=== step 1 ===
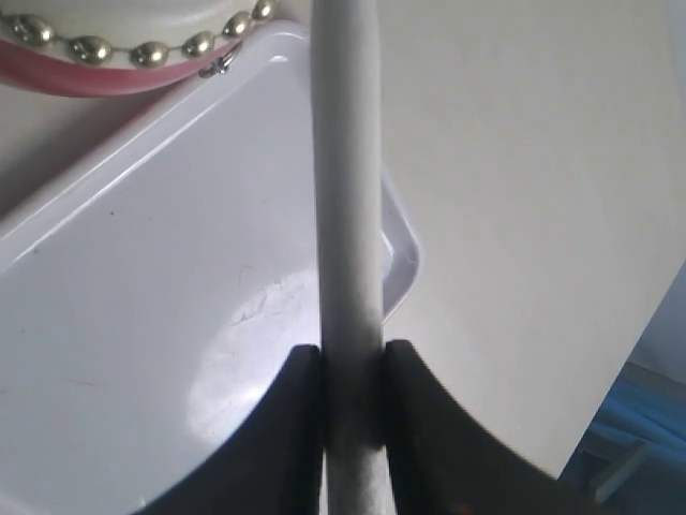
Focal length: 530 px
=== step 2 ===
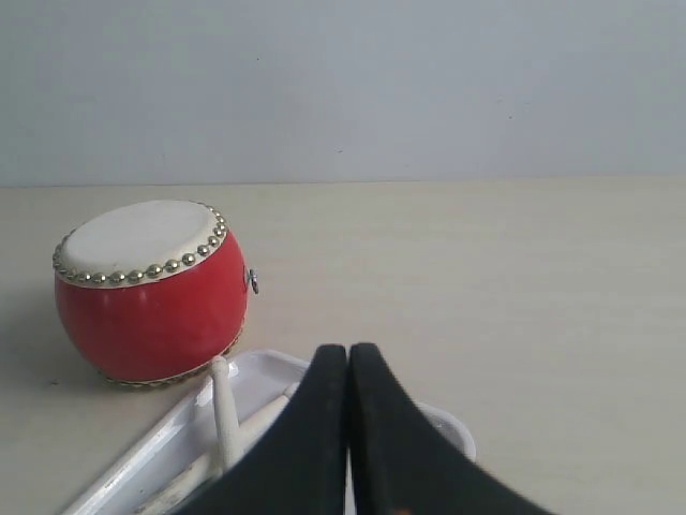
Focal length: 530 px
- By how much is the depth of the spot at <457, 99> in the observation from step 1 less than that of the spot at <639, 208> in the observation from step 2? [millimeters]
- 223 millimeters
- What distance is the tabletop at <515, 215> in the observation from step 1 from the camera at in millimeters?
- 429 millimeters
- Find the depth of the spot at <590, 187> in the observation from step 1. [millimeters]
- 489 millimeters
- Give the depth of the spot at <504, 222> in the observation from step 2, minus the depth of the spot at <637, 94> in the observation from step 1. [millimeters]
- 79 millimeters
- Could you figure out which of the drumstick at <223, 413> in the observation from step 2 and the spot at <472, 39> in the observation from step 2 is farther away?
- The spot at <472, 39> in the observation from step 2
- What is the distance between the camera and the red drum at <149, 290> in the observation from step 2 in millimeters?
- 354 millimeters
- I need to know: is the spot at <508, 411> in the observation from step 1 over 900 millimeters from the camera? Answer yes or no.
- No
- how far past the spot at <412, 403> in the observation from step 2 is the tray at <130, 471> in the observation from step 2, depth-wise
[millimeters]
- 237 millimeters
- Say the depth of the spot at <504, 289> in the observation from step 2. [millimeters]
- 473 millimeters
